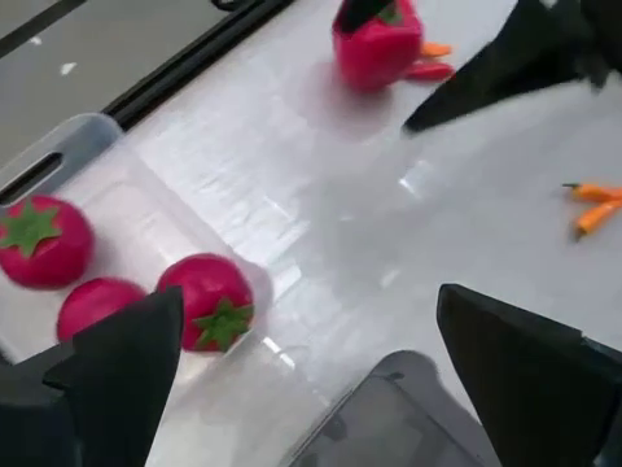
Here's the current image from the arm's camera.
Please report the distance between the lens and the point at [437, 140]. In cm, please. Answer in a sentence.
It's roughly 40.2 cm from the lens.
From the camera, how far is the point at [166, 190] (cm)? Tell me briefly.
Somewhere near 35.6 cm.
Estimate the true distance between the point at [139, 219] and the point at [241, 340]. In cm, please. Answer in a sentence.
The distance is about 13.4 cm.
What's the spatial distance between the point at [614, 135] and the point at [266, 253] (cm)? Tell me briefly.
About 35.2 cm apart.
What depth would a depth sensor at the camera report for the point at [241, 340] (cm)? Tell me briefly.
32.2 cm from the camera.
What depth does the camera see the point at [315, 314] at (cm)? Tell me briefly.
Somewhere near 33.6 cm.
